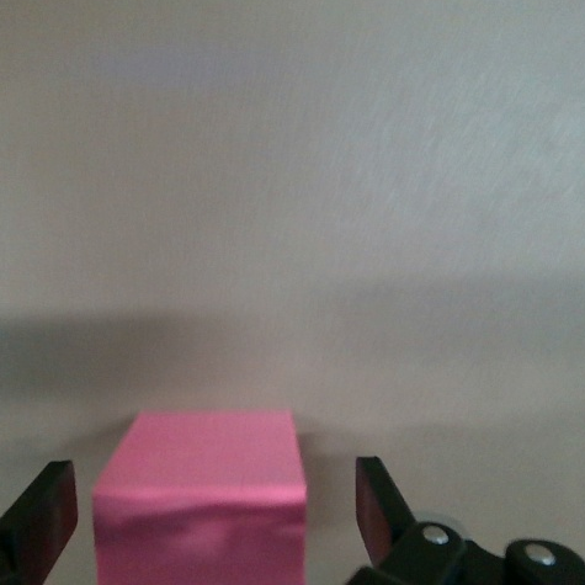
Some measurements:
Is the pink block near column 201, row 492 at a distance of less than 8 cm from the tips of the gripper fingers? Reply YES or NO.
YES
